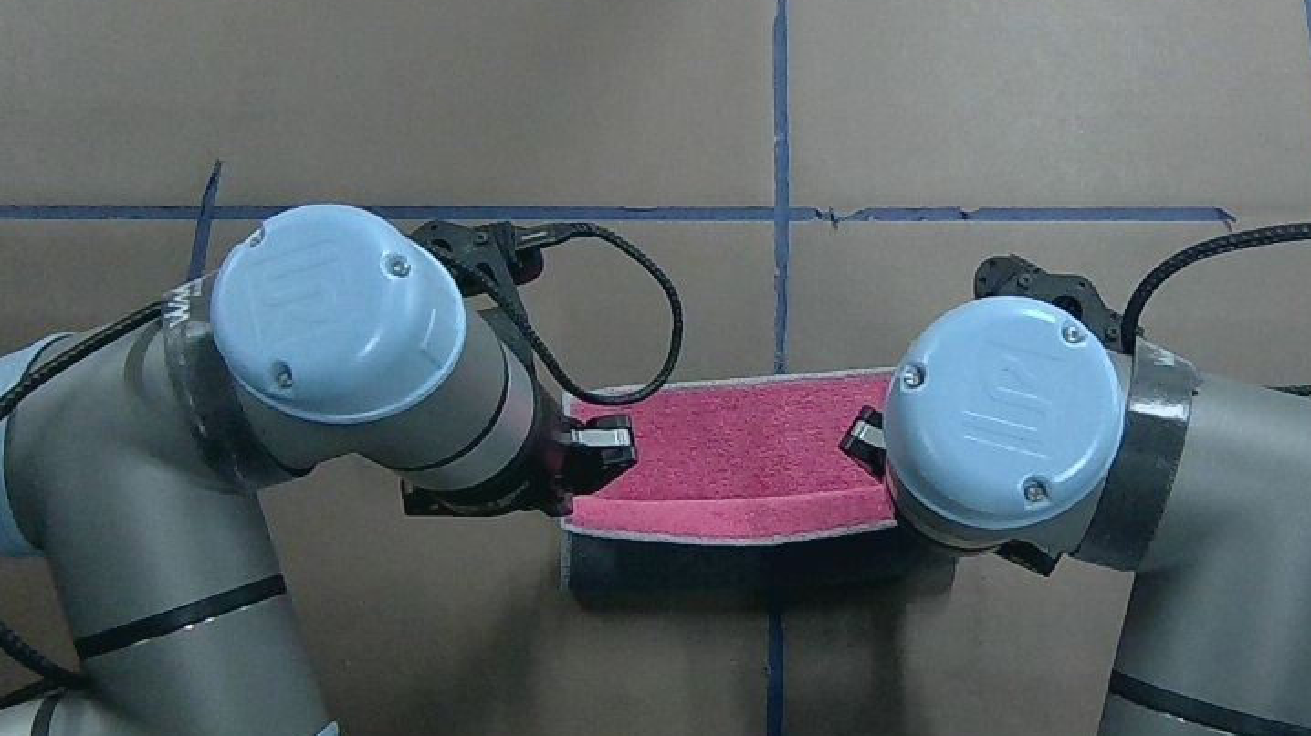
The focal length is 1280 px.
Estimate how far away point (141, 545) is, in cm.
45.4
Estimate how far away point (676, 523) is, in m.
0.766
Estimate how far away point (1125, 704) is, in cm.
43.9
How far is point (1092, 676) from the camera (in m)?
0.788
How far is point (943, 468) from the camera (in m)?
0.417
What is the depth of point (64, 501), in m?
0.454
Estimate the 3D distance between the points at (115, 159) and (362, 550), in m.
0.347
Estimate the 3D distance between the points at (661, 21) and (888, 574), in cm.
44.4
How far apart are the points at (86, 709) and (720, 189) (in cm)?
54.5
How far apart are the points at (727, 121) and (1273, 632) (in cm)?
61.1
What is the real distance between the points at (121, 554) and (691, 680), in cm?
39.4
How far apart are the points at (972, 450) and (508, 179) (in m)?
0.580
